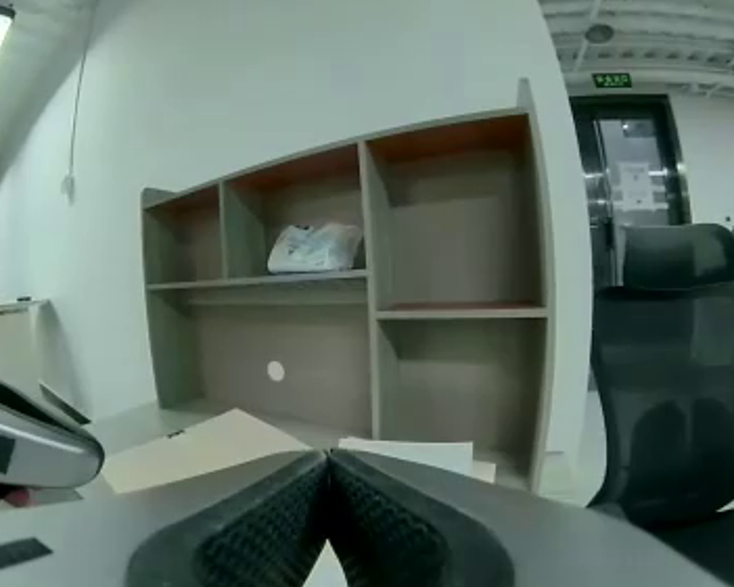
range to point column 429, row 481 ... 83mm
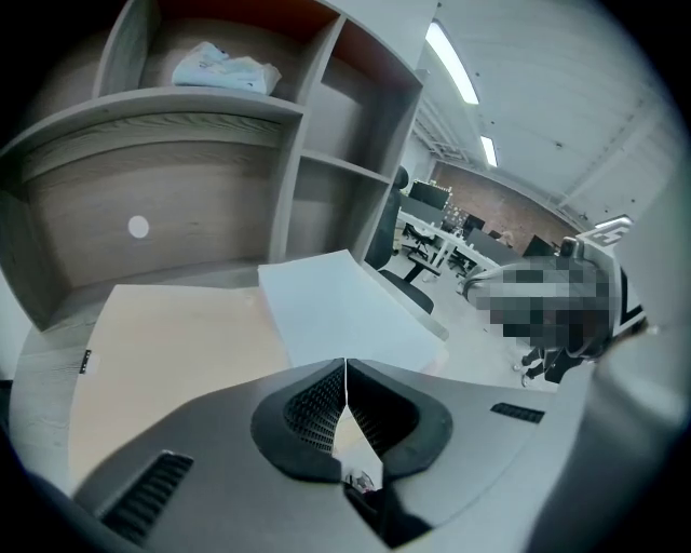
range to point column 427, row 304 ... 973mm
